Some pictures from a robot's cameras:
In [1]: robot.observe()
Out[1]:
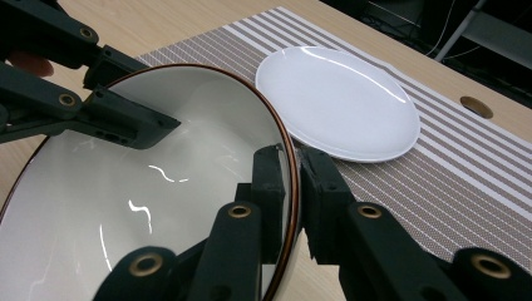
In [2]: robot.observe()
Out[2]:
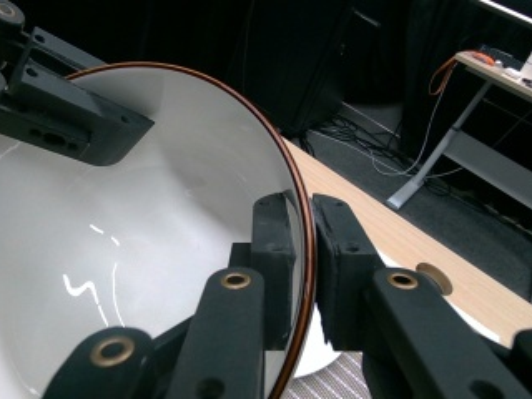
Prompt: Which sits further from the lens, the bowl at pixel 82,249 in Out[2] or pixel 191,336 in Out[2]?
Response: Looks like the bowl at pixel 82,249 in Out[2].

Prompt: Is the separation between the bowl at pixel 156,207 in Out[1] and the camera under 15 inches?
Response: yes

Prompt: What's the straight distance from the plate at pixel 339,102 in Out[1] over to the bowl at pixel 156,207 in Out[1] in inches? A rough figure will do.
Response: 10 inches or so.

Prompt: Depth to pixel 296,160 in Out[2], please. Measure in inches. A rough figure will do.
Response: Depth: 22 inches.

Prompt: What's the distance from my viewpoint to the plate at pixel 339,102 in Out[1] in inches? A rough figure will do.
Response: I'd say 13 inches.

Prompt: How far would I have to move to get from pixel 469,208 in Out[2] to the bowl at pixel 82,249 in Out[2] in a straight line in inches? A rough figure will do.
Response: Around 92 inches, point to point.

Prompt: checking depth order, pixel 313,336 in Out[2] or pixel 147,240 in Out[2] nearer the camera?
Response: Pretty sure it's pixel 147,240 in Out[2].

